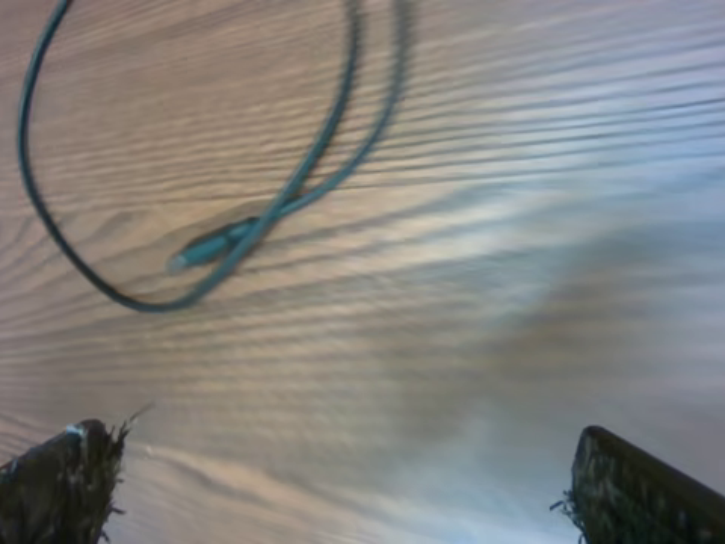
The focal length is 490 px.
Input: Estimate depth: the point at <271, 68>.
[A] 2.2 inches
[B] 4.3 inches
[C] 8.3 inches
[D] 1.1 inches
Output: [C] 8.3 inches
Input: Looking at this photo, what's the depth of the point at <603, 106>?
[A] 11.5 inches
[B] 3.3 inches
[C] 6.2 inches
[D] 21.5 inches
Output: [C] 6.2 inches
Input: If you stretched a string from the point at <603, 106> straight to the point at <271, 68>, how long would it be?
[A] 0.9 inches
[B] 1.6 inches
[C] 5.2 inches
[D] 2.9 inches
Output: [C] 5.2 inches
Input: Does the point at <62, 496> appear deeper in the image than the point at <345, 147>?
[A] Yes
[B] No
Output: [B] No
